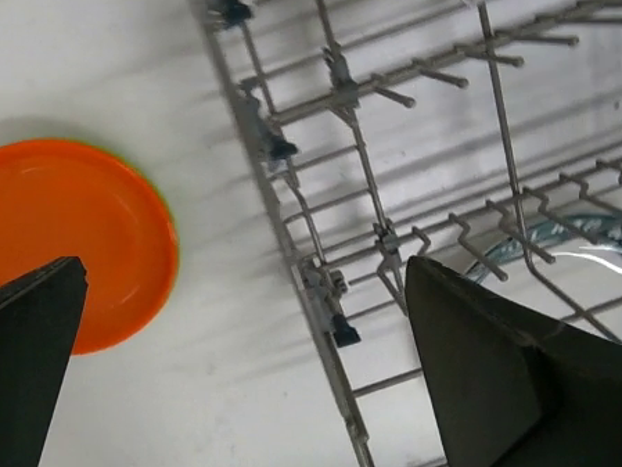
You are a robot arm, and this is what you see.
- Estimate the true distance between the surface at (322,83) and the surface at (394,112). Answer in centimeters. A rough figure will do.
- 5 cm.
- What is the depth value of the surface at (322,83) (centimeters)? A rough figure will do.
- 34 cm.
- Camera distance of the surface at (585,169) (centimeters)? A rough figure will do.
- 40 cm.
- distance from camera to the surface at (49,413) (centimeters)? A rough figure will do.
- 13 cm.
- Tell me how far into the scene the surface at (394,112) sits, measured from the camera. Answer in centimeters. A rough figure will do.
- 36 cm.
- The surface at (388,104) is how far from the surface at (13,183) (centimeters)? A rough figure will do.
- 25 cm.
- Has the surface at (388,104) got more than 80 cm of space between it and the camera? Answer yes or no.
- No.
